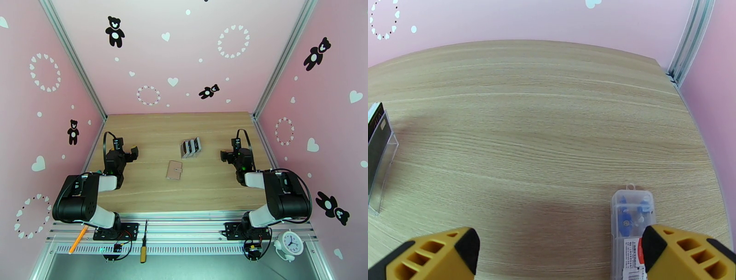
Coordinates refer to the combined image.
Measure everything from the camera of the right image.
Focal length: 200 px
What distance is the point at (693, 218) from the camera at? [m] ~0.164 metres
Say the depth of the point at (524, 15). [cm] ~33.0 centimetres
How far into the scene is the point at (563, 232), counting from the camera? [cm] ~15.4 centimetres
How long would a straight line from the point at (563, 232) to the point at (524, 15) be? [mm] ~392 millimetres
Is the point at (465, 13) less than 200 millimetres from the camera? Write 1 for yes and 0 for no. 0
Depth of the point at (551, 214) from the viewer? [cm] ~16.4 centimetres
